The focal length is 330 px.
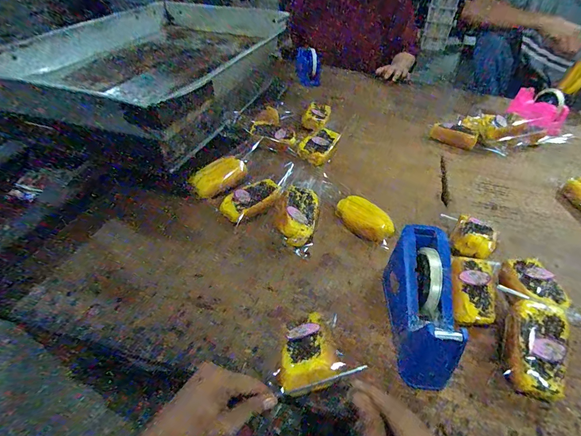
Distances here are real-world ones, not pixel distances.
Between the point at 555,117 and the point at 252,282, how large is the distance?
1037 millimetres

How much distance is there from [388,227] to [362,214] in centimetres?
5.2

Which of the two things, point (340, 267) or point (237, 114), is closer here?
point (340, 267)

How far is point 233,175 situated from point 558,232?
670mm

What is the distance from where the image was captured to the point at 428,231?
1.475 feet

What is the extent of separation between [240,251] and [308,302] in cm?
15.3

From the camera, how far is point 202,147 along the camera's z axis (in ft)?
2.354

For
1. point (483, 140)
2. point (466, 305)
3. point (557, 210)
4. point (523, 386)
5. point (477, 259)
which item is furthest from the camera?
point (483, 140)

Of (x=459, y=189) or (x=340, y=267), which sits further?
(x=459, y=189)

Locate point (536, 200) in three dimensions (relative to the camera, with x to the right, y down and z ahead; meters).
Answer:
(0.550, -0.039, 0.684)

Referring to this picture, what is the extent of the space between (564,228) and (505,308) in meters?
0.329

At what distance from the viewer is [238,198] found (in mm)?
610

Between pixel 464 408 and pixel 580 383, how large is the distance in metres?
0.172

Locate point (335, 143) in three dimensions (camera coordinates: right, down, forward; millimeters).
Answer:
(113, -182, 804)

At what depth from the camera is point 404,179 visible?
0.792 m

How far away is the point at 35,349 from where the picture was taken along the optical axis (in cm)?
43.5

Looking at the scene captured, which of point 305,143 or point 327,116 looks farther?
point 327,116

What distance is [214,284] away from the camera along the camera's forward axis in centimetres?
51.4

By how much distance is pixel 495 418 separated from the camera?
36.2 cm

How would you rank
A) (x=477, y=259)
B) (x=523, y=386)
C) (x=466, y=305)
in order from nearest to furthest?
(x=523, y=386)
(x=466, y=305)
(x=477, y=259)

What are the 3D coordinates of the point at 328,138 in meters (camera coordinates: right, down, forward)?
(0.097, -0.196, 0.809)

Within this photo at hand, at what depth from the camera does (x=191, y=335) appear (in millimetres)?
456

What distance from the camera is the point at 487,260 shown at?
504mm
